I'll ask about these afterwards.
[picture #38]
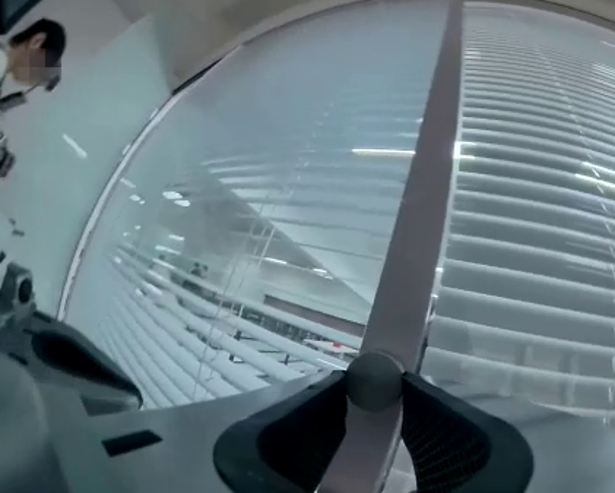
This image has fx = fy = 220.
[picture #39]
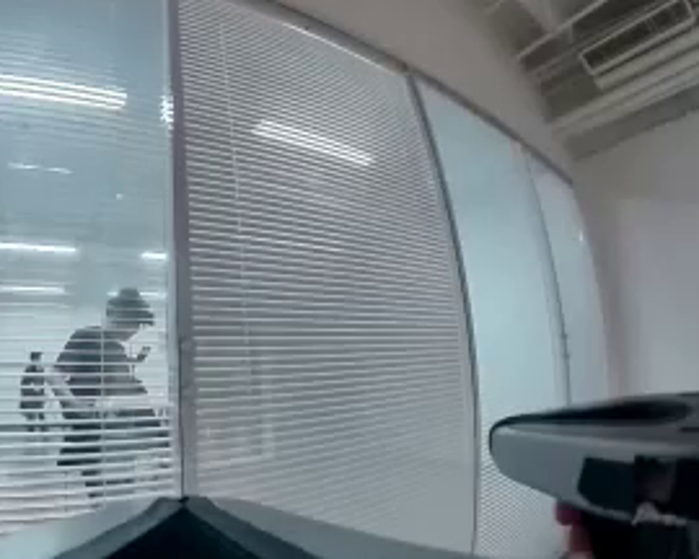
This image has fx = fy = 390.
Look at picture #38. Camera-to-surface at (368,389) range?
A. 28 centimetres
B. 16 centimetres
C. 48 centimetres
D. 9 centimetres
D.
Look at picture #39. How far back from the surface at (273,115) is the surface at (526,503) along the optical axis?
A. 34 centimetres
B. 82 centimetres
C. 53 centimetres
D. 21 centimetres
C.
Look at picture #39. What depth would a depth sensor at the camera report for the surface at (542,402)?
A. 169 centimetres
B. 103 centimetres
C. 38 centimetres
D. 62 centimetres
A.
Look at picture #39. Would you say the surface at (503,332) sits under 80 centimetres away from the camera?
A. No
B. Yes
A.
